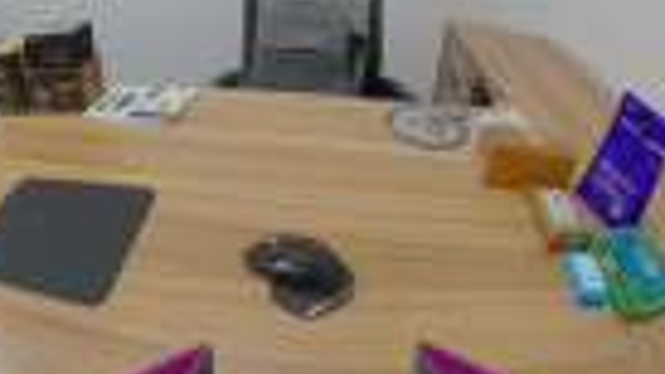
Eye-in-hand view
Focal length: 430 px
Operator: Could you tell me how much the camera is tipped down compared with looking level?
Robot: 38°
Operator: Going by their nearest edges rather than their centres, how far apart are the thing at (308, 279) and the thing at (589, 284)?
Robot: 28.1 centimetres
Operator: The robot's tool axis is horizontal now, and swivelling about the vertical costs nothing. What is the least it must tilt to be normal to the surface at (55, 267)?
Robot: 90°
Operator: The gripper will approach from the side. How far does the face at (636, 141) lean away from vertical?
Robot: 11°
